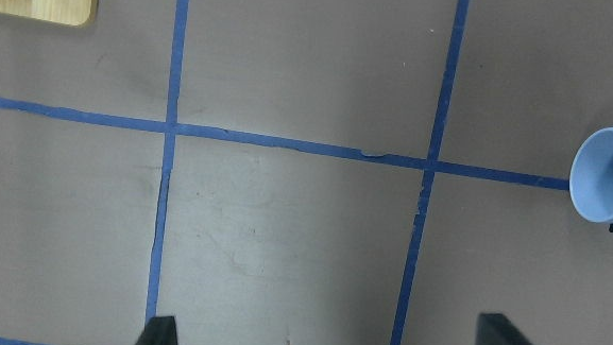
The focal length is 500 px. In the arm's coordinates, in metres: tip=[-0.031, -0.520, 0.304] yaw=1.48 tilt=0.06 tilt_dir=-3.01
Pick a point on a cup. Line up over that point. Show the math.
Cup: at (596, 167)
Where the gripper would land: (314, 197)
Gap right in the image ≈ 0.249 m
Gap up in the image ≈ 0.026 m
Image right, in the arm's axes = (cos(yaw), sin(yaw)) = (cos(1.48), sin(1.48)) = (0.091, 0.996)
Image up, in the arm's axes = (-sin(yaw), cos(yaw)) = (-0.996, 0.091)
Move = gap right * image right + gap up * image up = 0.249 * (0.091, 0.996) + 0.026 * (-0.996, 0.091) = (-0.003, 0.250) m
New position = tip + move = (-0.031, -0.520) + (-0.003, 0.250) = (-0.034, -0.270) m
Distance to move = sqrt((-0.003)^2 + 0.250^2) = 0.250 m
Lined up before moving (within 0.02 m)? 0.250 >= 0.02, so no
